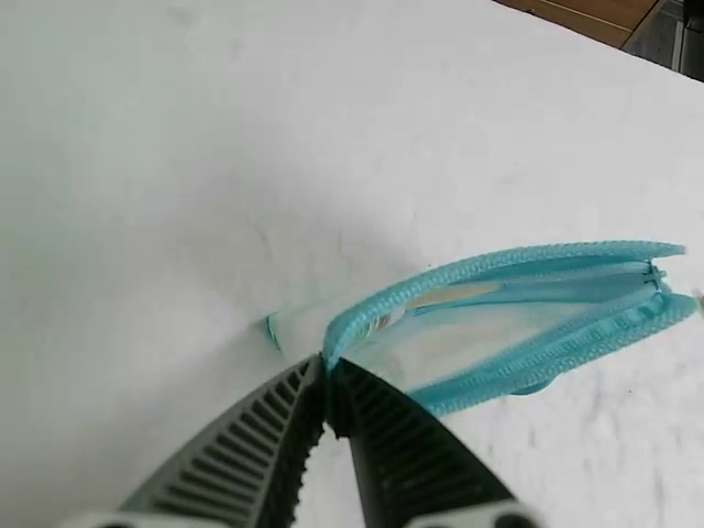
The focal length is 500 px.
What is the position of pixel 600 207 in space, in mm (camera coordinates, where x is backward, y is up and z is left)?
(-396, 46, -197)

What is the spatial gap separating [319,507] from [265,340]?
0.345 ft

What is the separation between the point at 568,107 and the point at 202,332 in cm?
35.5

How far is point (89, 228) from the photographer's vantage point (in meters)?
0.340

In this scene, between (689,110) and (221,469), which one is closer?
(221,469)

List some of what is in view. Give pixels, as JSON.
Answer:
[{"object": "pouch", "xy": [516, 318]}]

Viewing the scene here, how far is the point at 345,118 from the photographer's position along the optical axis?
1.315ft

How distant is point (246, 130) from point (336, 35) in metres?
0.126

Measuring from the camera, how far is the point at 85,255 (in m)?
0.332

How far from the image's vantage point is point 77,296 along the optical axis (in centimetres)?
32.1

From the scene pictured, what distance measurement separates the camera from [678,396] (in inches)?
13.49

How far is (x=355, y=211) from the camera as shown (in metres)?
0.369

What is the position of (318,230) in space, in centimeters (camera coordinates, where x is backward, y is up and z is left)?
(-36.0, 2.5, 2.5)

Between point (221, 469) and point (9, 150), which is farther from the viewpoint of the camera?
point (9, 150)

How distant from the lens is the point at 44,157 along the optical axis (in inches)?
14.02

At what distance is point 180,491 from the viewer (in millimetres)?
83

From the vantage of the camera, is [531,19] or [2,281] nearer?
[2,281]

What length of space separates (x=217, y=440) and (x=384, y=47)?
1.341 ft
